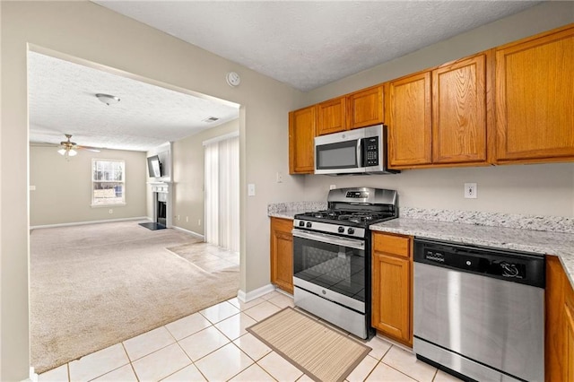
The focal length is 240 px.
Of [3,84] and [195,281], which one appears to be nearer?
[3,84]

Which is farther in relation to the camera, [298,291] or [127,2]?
[298,291]

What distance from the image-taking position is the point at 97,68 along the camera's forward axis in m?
1.80

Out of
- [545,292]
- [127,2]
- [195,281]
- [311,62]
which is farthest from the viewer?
[195,281]

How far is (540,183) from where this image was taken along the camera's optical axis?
1.78m

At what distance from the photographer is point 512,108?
1.65 m

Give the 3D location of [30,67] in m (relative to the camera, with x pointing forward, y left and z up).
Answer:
(2.58, 2.72, 1.31)

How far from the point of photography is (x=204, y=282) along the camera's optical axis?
321 cm

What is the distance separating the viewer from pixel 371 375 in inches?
64.0

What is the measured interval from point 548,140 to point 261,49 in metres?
2.30

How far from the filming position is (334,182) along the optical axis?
304 cm

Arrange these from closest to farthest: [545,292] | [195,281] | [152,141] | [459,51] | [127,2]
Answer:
[545,292], [127,2], [459,51], [195,281], [152,141]

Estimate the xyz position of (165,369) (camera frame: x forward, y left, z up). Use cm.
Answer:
(169, 84, -124)

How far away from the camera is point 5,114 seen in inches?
55.0

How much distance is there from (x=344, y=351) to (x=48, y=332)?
2528 millimetres

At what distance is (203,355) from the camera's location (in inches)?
72.1

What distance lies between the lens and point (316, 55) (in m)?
2.41

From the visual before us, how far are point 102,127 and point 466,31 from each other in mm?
6460

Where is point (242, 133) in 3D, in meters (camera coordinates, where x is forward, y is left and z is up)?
(2.73, 0.50, 0.65)

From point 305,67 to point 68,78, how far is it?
2.84 metres

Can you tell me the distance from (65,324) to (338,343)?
2.47 meters

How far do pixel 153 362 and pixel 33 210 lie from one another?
824 centimetres

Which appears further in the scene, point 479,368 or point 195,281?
point 195,281
